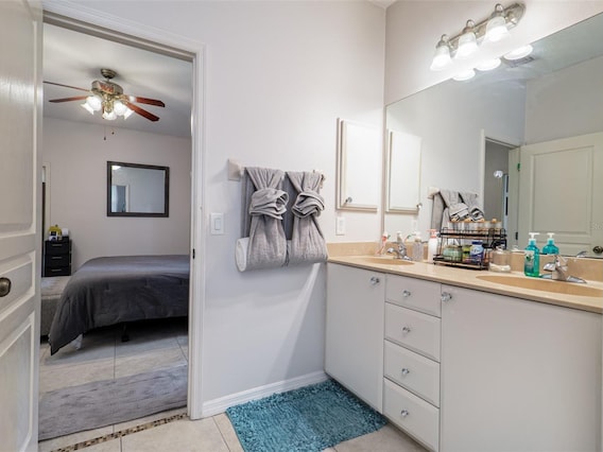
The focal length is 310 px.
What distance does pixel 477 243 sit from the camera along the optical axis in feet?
5.75

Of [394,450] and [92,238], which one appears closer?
[394,450]

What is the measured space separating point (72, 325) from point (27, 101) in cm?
191

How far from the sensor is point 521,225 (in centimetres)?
167

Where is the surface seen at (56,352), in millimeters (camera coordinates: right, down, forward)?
(-1964, 1016, 2366)

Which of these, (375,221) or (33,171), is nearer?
(33,171)

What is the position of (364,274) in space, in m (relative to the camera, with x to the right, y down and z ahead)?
(0.35, 0.27, 1.72)

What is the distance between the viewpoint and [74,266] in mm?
4256

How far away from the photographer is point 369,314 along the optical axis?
65.8 inches

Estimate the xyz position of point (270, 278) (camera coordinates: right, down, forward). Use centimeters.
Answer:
(-20, 32, 186)

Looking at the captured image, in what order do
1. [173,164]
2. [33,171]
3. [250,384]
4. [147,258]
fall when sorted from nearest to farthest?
1. [33,171]
2. [250,384]
3. [147,258]
4. [173,164]

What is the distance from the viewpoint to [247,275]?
5.84 ft

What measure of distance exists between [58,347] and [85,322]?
234 millimetres

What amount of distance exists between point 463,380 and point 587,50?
1.54 metres

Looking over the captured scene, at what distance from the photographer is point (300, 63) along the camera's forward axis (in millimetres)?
1948

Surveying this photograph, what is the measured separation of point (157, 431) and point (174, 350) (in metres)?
1.07

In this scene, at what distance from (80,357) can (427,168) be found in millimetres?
2984

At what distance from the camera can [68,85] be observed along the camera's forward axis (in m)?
3.16

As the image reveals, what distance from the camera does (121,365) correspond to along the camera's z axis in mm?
2240

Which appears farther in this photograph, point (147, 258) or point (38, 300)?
point (147, 258)

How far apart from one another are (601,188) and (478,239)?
552mm

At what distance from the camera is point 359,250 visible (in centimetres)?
221

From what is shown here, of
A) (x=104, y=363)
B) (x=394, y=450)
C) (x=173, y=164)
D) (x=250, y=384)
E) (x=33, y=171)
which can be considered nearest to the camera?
(x=33, y=171)
